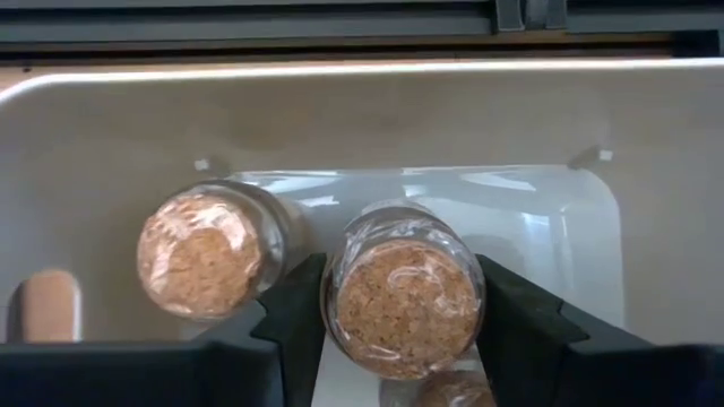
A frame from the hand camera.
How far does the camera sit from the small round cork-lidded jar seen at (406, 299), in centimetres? Approximately 8.0 centimetres.
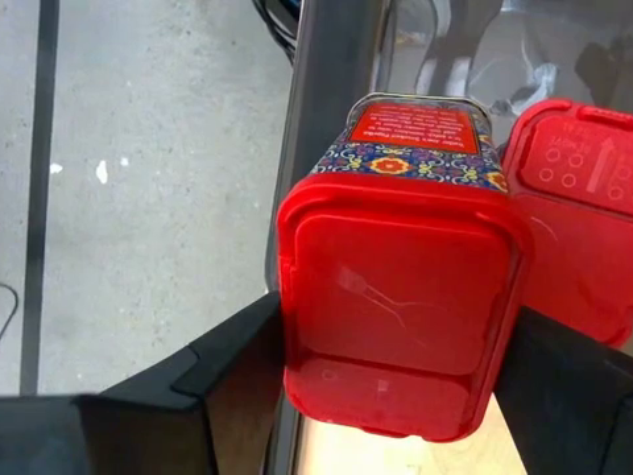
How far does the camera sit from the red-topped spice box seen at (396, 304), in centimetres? Approximately 8.3 centimetres.
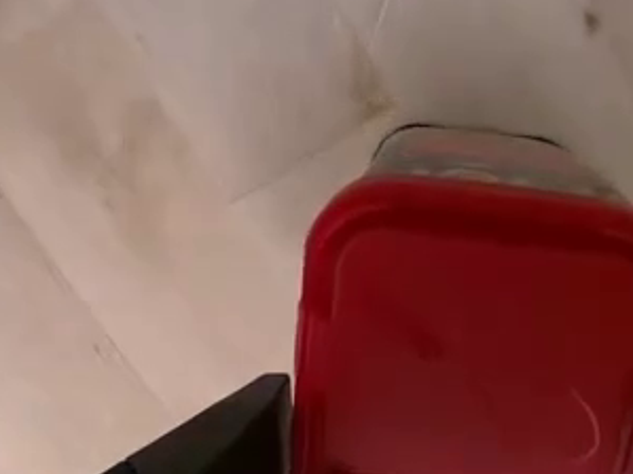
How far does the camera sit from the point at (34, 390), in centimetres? Approximately 19.3 centimetres.
